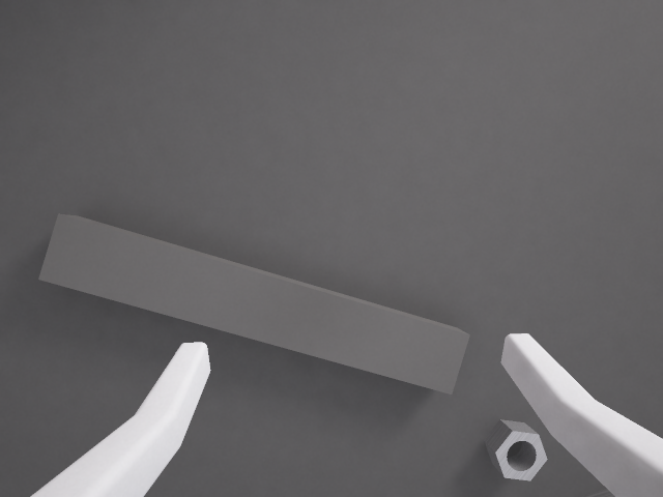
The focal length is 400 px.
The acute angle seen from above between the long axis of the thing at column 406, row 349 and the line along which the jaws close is 18°.
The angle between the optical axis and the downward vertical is 5°.
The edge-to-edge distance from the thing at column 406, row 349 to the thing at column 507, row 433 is 4.1 cm.
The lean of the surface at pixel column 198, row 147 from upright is 90°.
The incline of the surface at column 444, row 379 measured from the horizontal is 0°.
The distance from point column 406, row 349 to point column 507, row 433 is 7.5 cm.
